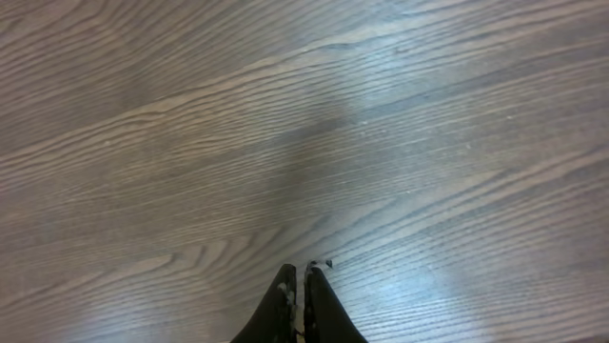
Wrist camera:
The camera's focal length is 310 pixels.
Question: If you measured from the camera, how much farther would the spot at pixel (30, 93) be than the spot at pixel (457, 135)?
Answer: 44 mm

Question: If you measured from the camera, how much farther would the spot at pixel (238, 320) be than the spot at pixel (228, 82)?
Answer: 56 mm

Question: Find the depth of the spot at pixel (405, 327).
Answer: 335 mm

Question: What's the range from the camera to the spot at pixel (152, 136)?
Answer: 325 mm

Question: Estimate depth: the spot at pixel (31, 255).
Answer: 376 mm

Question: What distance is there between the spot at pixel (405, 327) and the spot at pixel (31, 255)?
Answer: 452 mm

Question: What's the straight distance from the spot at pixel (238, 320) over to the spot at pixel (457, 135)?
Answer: 311 mm

